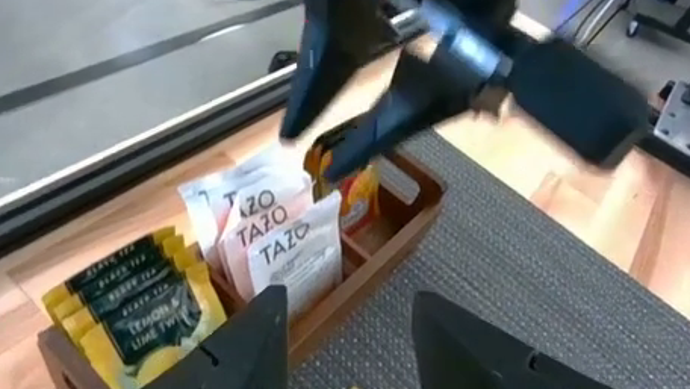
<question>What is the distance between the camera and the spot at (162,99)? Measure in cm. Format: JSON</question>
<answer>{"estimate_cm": 171.0}</answer>
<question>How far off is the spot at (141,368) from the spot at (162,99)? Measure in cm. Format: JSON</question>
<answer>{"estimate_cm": 165.2}</answer>
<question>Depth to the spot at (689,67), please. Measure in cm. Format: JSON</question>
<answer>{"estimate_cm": 309.4}</answer>
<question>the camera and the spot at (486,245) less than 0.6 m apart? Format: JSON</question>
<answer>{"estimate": true}</answer>
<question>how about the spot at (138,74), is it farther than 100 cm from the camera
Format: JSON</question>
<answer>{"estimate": true}</answer>
